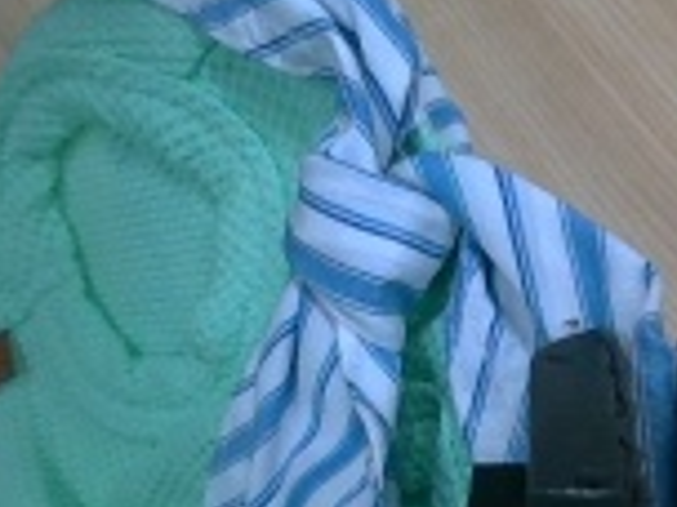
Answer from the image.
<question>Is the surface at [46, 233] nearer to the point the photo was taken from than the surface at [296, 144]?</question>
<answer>no</answer>
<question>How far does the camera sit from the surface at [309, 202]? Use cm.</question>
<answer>It's roughly 10 cm from the lens.</answer>
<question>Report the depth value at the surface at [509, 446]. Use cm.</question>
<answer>9 cm.</answer>
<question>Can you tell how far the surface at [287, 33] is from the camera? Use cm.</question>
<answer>Maybe 12 cm.</answer>
